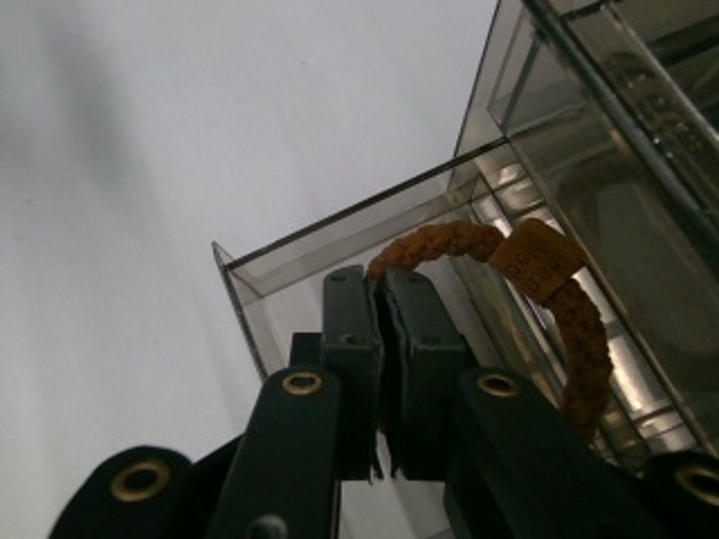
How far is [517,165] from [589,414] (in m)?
0.05

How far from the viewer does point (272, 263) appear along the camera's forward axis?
0.379 ft

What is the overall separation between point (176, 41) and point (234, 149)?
0.07 metres

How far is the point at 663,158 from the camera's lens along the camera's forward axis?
67 millimetres

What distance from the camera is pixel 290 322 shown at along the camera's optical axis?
0.17 meters

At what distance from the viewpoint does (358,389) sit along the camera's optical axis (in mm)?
75

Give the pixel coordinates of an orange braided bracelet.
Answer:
(531, 284)

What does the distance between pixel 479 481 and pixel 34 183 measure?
207 mm

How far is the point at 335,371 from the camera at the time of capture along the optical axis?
7.4 centimetres

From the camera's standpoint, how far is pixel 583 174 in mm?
90

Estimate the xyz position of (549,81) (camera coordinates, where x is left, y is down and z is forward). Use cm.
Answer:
(-3.2, -3.1, 8.4)

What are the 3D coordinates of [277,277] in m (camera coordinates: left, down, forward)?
(0.022, 0.002, 0.126)

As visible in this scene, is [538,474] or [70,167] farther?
[70,167]

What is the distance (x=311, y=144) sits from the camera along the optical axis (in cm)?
19.3

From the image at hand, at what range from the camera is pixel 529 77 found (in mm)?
89

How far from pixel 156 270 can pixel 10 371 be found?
0.06 m

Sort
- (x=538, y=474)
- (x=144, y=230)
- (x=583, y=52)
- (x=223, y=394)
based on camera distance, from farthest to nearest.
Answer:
(x=144, y=230)
(x=223, y=394)
(x=583, y=52)
(x=538, y=474)

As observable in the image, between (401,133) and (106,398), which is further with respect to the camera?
(401,133)
